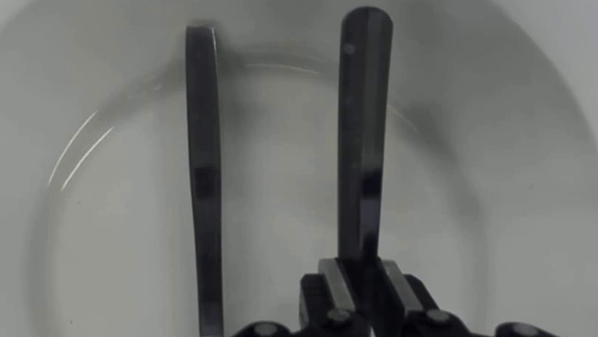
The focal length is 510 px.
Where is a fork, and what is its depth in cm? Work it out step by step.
Location: (363, 114)
Edge pixels: (351, 260), (368, 7)
Apparent size = sqrt((368 - 351)^2 + (260 - 7)^2) = 254 px
True size: about 7.9 cm
Depth = focal length * true size / apparent size = 510 * 7.9 / 254 = 15.9 cm
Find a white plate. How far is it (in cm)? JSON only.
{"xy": [546, 189], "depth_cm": 18.2}
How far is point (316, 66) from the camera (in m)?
0.189
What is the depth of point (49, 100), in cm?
18.5
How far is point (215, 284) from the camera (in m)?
0.188
